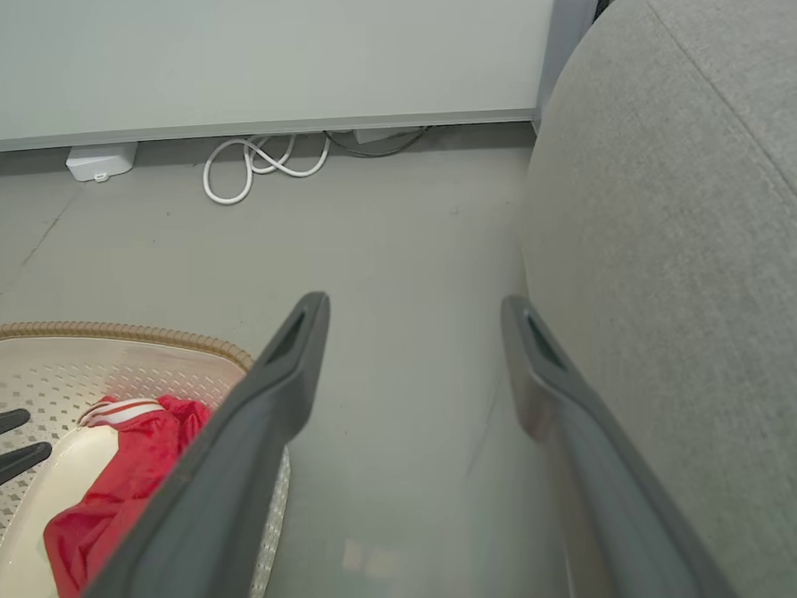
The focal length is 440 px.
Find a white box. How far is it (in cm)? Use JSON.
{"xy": [101, 162], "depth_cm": 69.1}
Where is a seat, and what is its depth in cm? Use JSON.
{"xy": [789, 234], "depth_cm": 13.5}
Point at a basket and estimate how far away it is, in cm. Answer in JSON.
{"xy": [83, 334], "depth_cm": 33.5}
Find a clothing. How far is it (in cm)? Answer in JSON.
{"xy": [118, 485], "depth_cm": 34.9}
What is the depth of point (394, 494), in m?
0.40
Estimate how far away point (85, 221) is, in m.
0.64
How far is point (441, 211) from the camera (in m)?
0.62
